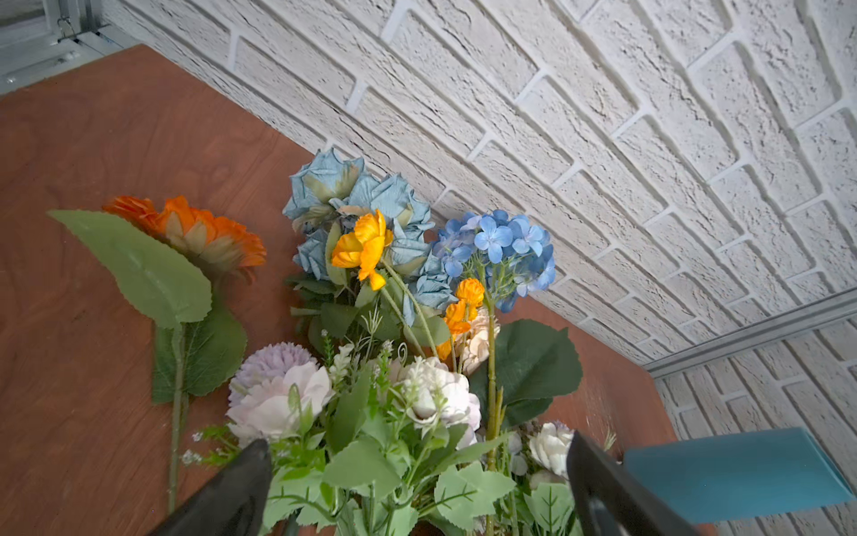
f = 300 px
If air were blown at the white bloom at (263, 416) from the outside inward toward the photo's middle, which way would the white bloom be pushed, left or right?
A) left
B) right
B) right
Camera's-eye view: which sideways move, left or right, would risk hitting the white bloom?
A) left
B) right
A) left
